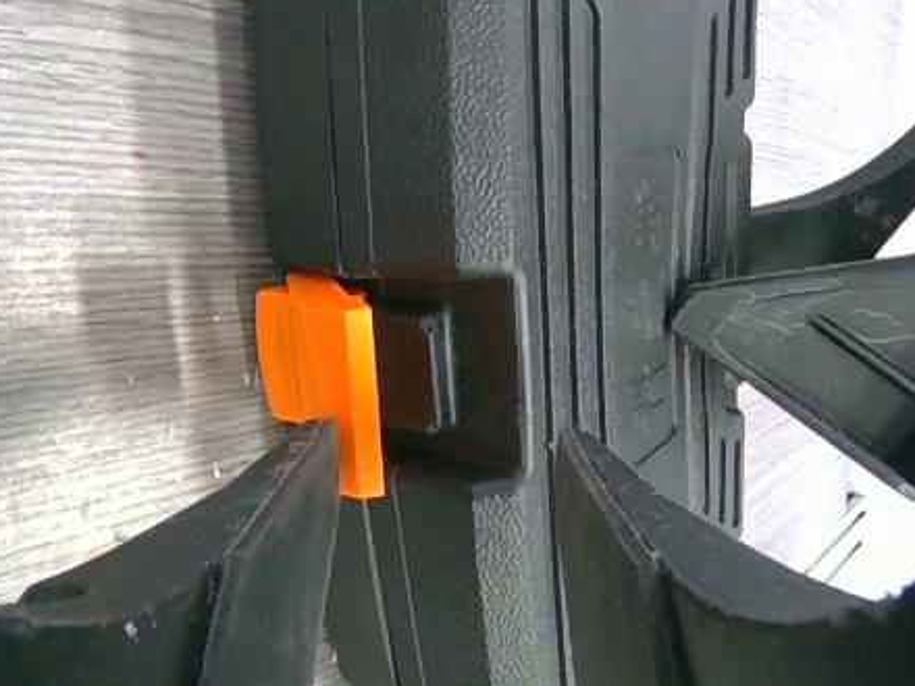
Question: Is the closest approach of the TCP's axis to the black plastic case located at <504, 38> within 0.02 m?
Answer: No

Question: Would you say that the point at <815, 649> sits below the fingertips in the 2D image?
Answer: Yes

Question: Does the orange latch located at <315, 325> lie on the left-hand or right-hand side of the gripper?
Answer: Left

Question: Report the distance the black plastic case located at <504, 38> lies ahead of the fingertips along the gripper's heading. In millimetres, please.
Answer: Approximately 52 mm

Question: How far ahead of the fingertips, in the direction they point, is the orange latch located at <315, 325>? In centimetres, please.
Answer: Approximately 2.1 cm

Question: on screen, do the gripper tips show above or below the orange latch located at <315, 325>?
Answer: Below

